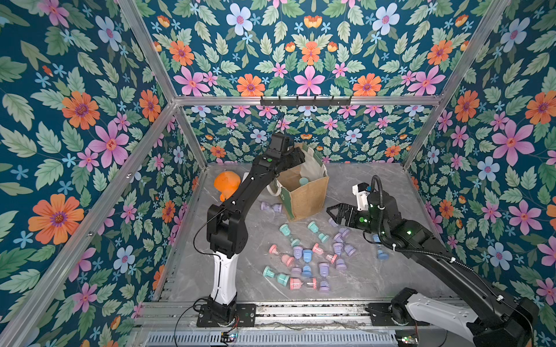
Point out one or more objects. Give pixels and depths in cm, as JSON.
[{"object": "purple hourglass", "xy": [297, 250], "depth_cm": 87.0}, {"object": "teal hourglass near bag", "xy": [295, 242], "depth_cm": 89.1}, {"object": "blue hourglass", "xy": [307, 254], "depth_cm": 87.7}, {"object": "black hook rail", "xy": [315, 102], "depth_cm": 93.4}, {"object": "teal hourglass", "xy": [312, 225], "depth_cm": 95.2}, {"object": "purple hourglass right pair", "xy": [350, 250], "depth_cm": 87.2}]
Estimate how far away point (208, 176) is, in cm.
118.2
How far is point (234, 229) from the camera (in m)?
0.519
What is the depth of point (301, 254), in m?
0.873
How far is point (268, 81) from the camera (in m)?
0.897
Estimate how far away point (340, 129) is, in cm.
109.4
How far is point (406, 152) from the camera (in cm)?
120.5
